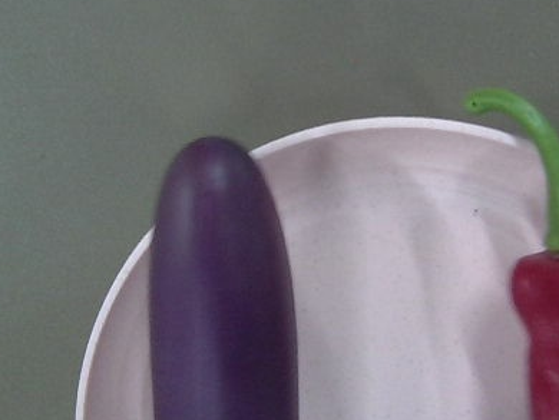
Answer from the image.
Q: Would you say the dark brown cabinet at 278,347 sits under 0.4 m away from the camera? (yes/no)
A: no dark brown cabinet in view
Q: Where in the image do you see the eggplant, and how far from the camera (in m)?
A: 224,341, 0.178 m
